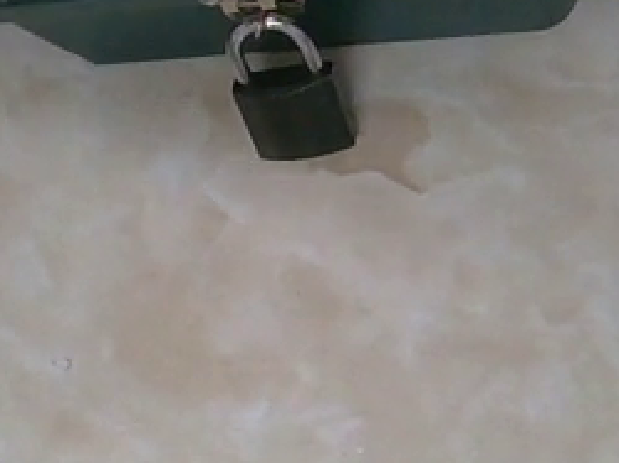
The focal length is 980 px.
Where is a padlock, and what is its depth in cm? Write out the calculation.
Position in the image: (295, 110)
Opposite edges: (236, 103), (331, 70)
Span in pixels = sqrt((331 - 236)**2 + (103 - 70)**2) = 101 px
True span ~ 3.0 cm
Distance from the camera = focal length * true span / span in pixels = 980 * 3.0 / 101 = 29.1 cm
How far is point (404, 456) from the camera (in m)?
0.297
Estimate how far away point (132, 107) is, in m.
0.333
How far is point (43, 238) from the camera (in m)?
0.339
